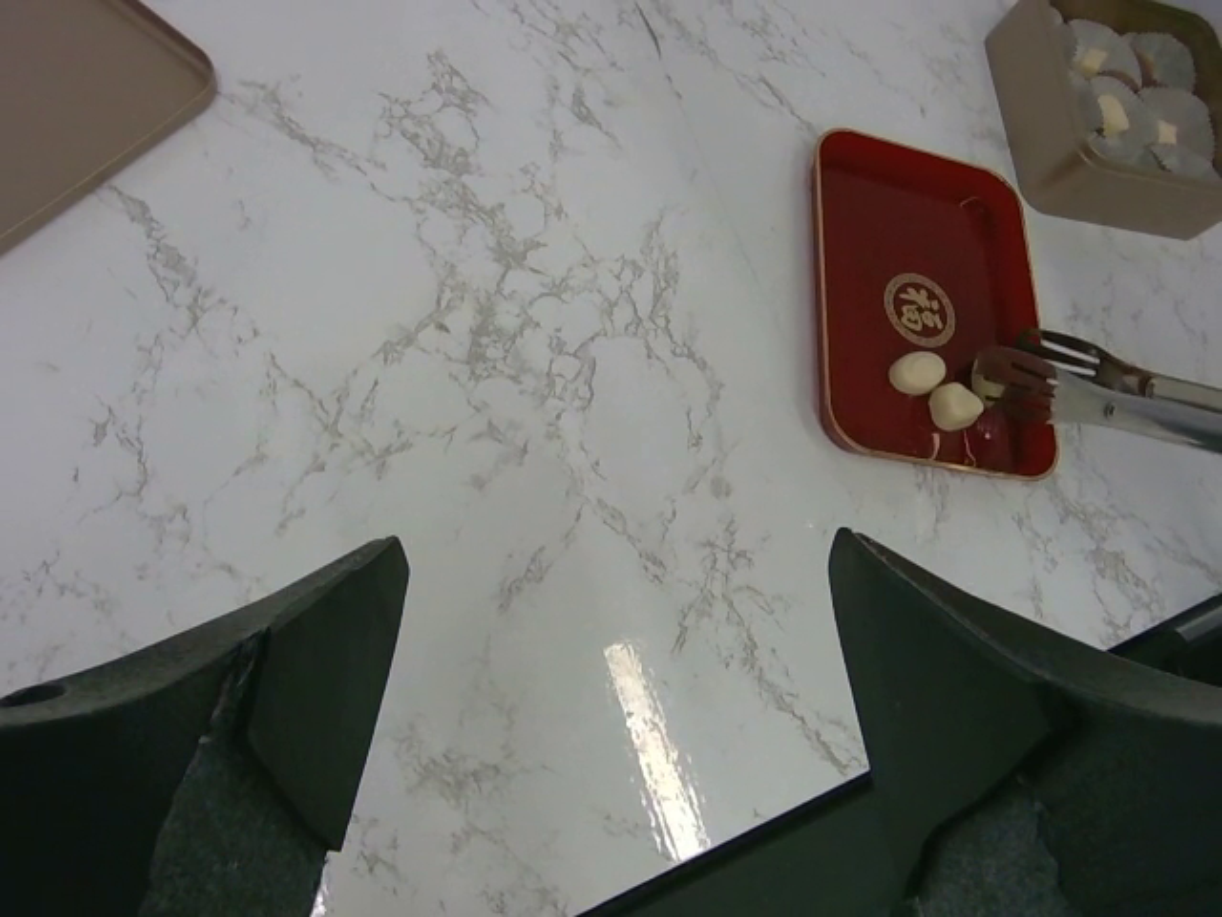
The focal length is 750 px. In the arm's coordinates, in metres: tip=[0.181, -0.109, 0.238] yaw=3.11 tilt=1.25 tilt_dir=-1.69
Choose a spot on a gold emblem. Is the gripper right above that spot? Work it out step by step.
Gold emblem: pixel (919, 304)
Spot straight below the gripper: (490, 664)
Gap right in the image ≈ 0.273 m
Gap up in the image ≈ 0.241 m
Image right, in the arm's axes = (cos(yaw), sin(yaw)) = (cos(3.11), sin(3.11)) = (-1.000, 0.032)
Image up, in the arm's axes = (-sin(yaw), cos(yaw)) = (-0.032, -1.000)
Move = gap right × image right + gap up × image up = 0.273 × (-1.000, 0.032) + 0.241 × (-0.032, -1.000) = (-0.281, -0.232) m
Target = tip + move = (0.181, -0.109) + (-0.281, -0.232) = (-0.100, -0.341) m
Distance to move = √((-0.281)² + (-0.232)²) = 0.364 m
Lined up (within 0.02 m)? 0.364 ≥ 0.02, so no
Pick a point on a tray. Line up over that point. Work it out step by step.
Tray: pixel (100, 77)
Spot straight below the gripper: (490, 664)
Gap right in the image ≈ -0.226 m
Gap up in the image ≈ 0.295 m
Image right, in the arm's axes = (cos(yaw), sin(yaw)) = (cos(3.11), sin(3.11)) = (-1.000, 0.032)
Image up, in the arm's axes = (-sin(yaw), cos(yaw)) = (-0.032, -1.000)
Move = gap right × image right + gap up × image up = -0.226 × (-1.000, 0.032) + 0.295 × (-0.032, -1.000) = (0.217, -0.302) m
Target = tip + move = (0.181, -0.109) + (0.217, -0.302) = (0.398, -0.411) m
Distance to move = √(0.217² + (-0.302)²) = 0.372 m
Lined up to begin with (within 0.02 m)? 0.372 ≥ 0.02, so no
